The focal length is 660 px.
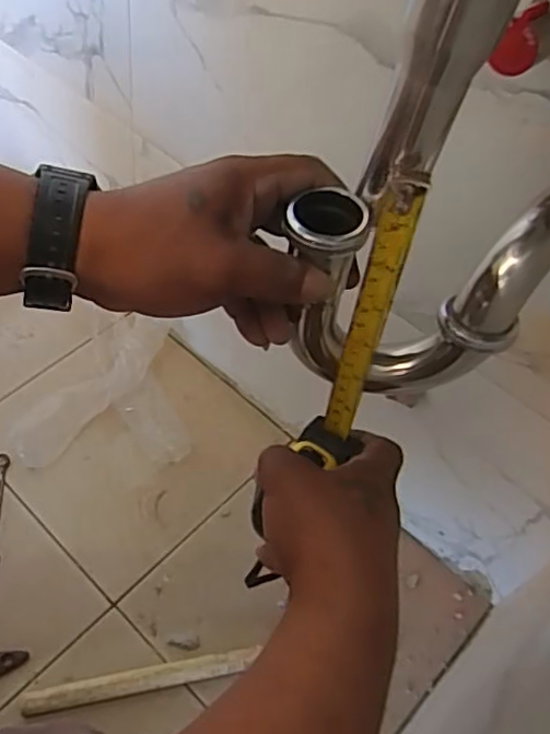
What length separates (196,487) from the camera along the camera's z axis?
79.6 centimetres

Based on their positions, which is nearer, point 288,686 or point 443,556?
point 288,686

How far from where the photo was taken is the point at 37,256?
0.278 metres

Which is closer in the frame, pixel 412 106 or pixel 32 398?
pixel 412 106

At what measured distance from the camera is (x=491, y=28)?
25.8cm

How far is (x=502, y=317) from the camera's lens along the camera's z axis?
14.20 inches

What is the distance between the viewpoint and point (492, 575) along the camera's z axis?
0.737 metres

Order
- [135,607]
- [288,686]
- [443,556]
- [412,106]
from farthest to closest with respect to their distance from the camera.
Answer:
[443,556]
[135,607]
[412,106]
[288,686]

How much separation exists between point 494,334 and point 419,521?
1.493 ft

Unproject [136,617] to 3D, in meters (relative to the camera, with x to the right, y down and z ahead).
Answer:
(-0.152, 0.268, 0.701)

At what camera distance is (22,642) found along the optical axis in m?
0.668

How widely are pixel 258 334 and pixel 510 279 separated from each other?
13.3 cm

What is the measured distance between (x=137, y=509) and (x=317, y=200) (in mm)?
539

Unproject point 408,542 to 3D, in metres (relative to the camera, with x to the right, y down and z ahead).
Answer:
(0.148, 0.202, 0.788)

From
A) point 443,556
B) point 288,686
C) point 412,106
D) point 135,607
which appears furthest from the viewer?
point 443,556

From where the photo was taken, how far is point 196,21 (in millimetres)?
564

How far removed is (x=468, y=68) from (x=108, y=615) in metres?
0.631

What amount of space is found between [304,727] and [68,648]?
51.4cm

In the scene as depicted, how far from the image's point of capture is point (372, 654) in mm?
279

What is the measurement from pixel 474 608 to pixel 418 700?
12.5 cm

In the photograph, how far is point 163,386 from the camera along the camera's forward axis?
2.833 ft

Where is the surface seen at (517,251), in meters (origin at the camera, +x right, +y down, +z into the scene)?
(0.121, -0.059, 0.353)
